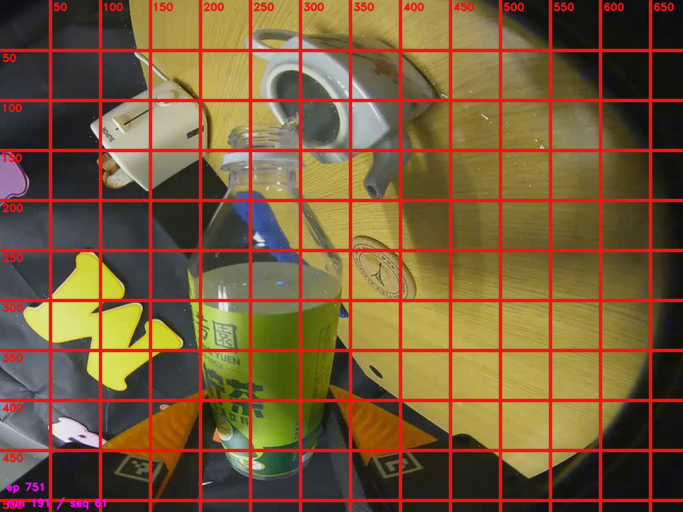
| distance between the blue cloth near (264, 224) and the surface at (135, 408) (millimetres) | 794 |
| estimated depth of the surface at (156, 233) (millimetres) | 445 |
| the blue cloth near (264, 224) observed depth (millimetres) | 90 |
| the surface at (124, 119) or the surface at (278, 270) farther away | surface at (124, 119) |
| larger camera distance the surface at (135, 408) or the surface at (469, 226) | surface at (135, 408) |
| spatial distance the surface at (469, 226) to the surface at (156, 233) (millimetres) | 529 |
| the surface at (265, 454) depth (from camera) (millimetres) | 90 |
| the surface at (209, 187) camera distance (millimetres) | 498 |
